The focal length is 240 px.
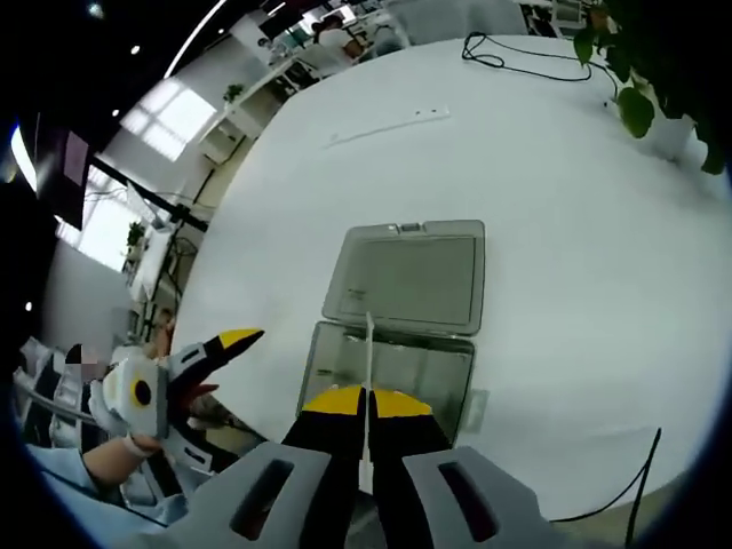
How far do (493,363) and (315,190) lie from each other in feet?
1.295

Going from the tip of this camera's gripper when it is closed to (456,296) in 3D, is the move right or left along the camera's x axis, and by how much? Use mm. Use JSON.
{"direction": "right", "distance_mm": 78}

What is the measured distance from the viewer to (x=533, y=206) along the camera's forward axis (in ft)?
0.728

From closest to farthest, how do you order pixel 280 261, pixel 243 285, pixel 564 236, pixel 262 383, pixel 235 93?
1. pixel 564 236
2. pixel 262 383
3. pixel 280 261
4. pixel 243 285
5. pixel 235 93

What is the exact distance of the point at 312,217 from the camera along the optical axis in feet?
1.281

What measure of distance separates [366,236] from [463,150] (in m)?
0.197

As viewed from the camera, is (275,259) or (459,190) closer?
(459,190)

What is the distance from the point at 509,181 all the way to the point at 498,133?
105 millimetres

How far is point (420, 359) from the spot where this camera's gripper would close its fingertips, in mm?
116

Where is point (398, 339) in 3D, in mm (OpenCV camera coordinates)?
(32, 61, 241)

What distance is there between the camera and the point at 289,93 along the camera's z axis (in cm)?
294.0

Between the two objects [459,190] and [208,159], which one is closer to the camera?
[459,190]

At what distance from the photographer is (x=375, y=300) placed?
9.71 inches

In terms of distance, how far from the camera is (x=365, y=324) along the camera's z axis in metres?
0.236

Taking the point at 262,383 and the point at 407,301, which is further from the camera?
the point at 262,383

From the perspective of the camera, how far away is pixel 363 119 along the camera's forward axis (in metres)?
0.452

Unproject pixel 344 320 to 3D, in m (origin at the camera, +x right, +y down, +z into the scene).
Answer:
(-0.023, 0.042, 0.245)

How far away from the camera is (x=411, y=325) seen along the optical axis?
0.215 m

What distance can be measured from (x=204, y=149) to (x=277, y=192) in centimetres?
451.6

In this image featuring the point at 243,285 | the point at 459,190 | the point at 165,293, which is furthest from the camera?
the point at 165,293

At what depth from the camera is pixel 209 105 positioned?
3093 millimetres

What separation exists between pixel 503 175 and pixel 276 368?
1.332ft

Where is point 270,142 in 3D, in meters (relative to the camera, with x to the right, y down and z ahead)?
(-0.327, -0.466, 0.680)

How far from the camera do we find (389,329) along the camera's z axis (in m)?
0.223

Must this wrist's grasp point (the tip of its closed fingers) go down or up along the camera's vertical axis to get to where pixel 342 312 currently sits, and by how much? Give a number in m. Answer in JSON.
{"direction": "up", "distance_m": 0.026}

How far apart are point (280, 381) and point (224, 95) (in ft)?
14.513

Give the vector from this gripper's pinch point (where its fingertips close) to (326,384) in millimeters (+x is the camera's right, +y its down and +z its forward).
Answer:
(-50, 59, 130)
